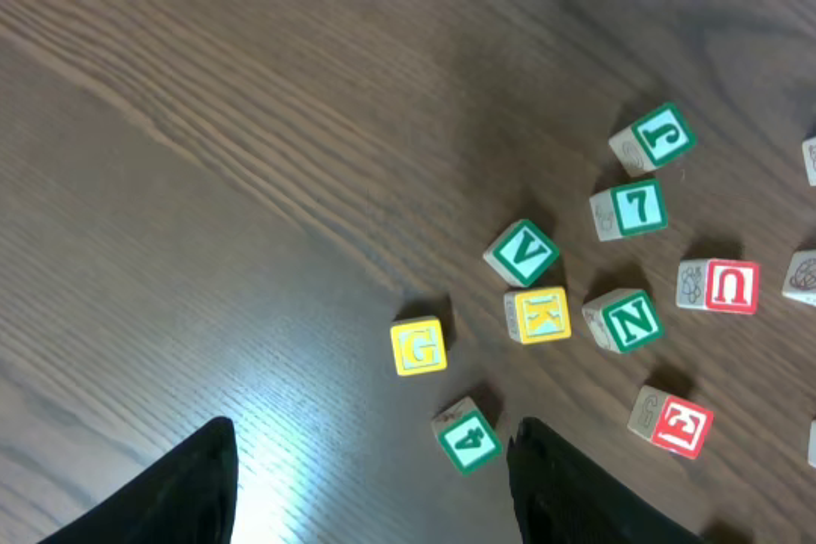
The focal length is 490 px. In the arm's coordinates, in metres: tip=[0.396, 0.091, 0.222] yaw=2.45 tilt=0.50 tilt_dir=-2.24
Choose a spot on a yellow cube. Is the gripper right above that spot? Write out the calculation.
Yellow cube: at (417, 333)
Spot straight below the gripper: (372, 337)
Offset right in the image ≈ 0.028 m
Offset up in the image ≈ 0.006 m
Image right, in the arm's axes = (cos(yaw), sin(yaw)) = (cos(2.45), sin(2.45)) = (-0.770, 0.638)
Image up, in the arm's axes = (-sin(yaw), cos(yaw)) = (-0.638, -0.770)
Move = offset right · image right + offset up · image up = 0.028 · (-0.770, 0.638) + 0.006 · (-0.638, -0.770) = (-0.025, 0.013) m
Target = tip + move = (0.396, 0.091) + (-0.025, 0.013) = (0.371, 0.104) m
Distance to move = √((-0.025)² + 0.013²) = 0.028 m
Lined up (within 0.02 m)? 0.028 ≥ 0.02, so no
